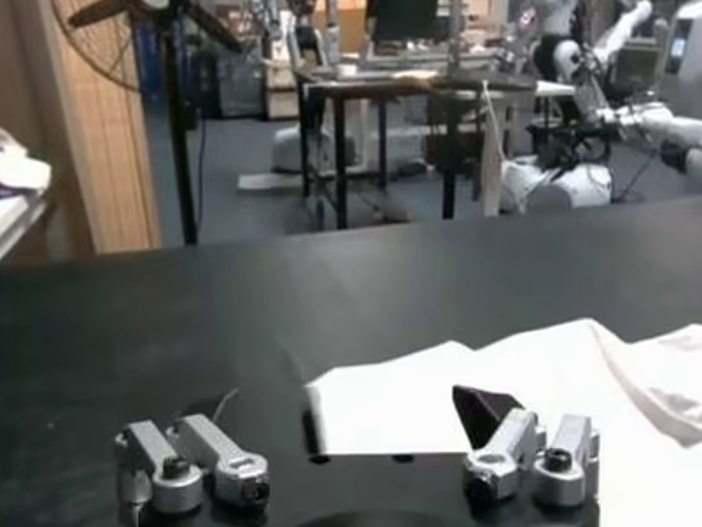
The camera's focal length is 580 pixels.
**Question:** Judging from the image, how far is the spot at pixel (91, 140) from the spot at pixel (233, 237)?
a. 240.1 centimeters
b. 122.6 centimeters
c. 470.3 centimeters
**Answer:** b

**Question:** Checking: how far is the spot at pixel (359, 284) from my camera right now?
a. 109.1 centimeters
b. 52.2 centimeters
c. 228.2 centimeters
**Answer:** b

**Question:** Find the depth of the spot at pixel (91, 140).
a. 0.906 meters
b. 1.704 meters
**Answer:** b

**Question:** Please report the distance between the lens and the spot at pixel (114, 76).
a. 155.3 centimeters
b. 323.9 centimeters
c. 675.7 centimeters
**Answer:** a

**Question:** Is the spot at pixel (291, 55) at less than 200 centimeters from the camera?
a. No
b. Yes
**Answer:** a

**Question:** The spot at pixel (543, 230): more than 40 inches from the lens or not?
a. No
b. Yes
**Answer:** a

